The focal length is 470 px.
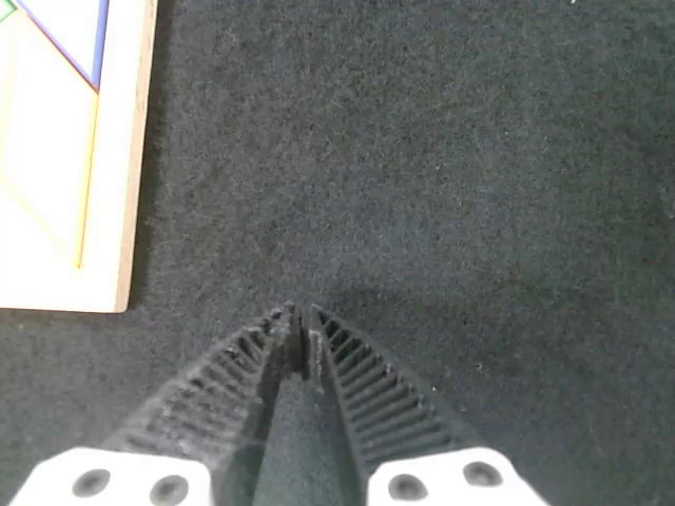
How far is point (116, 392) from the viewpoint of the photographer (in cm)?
14.3

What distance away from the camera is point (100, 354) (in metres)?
0.143

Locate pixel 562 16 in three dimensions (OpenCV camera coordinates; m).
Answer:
(0.068, -0.076, 0.152)

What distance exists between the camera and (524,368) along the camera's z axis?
14.4 centimetres

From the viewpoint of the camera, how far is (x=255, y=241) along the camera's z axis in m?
0.147

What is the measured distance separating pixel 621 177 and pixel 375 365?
0.333ft

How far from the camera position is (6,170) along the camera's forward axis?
0.147 m

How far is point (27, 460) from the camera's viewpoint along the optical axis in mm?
143

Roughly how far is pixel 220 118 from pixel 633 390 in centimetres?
15.2

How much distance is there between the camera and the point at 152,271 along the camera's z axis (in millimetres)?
145

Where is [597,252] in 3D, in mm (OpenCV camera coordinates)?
(76, 0, 147)

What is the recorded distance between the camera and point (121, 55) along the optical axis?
145 millimetres

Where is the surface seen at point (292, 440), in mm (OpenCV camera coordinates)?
(-17, 55, 140)

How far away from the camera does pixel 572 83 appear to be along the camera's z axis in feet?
0.497

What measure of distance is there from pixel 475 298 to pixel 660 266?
5.8cm

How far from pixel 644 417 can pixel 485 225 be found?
0.075m

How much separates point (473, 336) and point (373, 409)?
6.1 cm

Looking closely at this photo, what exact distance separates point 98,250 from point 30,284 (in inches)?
0.86
